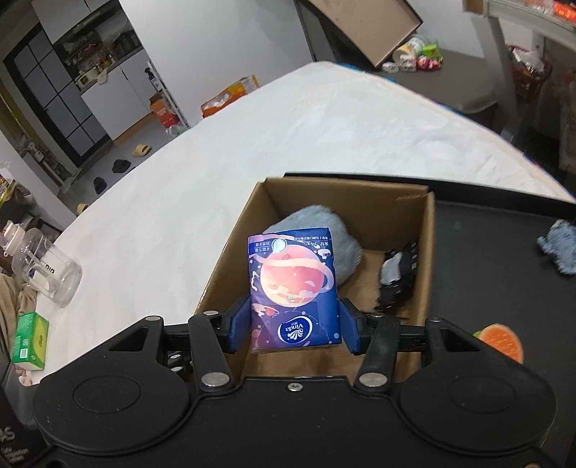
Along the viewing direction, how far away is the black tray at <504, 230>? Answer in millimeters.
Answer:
Looks like 245 mm.
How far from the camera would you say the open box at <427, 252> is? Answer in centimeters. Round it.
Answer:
I'd estimate 16 cm.
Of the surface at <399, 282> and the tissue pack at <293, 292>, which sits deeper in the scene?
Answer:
The surface at <399, 282> is deeper.
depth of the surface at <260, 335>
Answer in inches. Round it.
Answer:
Close to 5 in.
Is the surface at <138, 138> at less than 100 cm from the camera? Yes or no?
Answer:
no
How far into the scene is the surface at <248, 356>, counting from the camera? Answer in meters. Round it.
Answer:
About 0.25 m.
